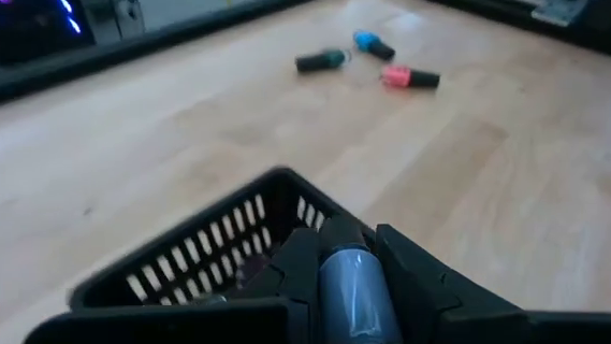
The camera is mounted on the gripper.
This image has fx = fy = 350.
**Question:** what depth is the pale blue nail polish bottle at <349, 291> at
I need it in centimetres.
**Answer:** 7.5 centimetres

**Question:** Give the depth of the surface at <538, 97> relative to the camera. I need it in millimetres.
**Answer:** 366 millimetres

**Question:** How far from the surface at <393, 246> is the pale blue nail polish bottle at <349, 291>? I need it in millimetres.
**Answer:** 17 millimetres

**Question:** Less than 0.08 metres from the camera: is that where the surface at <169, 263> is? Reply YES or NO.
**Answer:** NO

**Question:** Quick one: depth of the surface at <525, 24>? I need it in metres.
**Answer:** 0.497 metres

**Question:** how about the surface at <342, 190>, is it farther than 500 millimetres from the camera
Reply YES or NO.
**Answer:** NO

